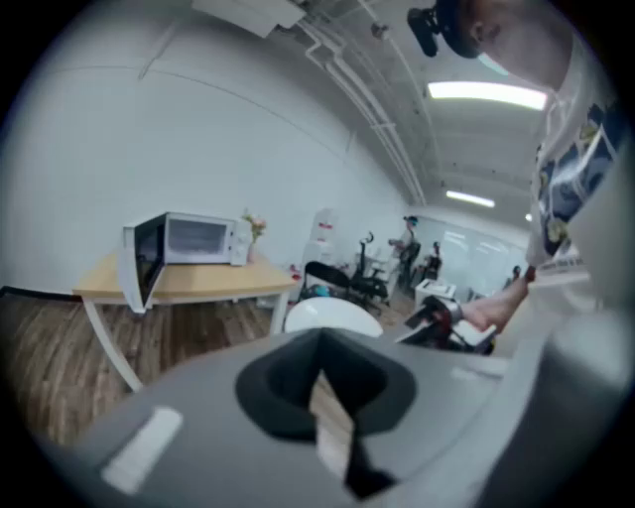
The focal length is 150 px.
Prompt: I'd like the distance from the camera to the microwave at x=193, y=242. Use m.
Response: 0.6

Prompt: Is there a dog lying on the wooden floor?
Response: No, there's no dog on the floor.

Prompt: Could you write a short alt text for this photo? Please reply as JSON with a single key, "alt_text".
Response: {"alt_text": "Fisheye view of a bright room with a wooden floor, a light wood table, and a person leaning in at the right."}

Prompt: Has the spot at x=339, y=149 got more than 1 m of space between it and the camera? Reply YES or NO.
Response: YES.

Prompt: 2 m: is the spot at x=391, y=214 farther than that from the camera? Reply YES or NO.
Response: YES.

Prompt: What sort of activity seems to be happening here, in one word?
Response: Demonstration

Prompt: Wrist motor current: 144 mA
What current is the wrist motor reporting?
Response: 144 mA

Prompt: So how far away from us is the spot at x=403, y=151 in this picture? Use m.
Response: 2.0

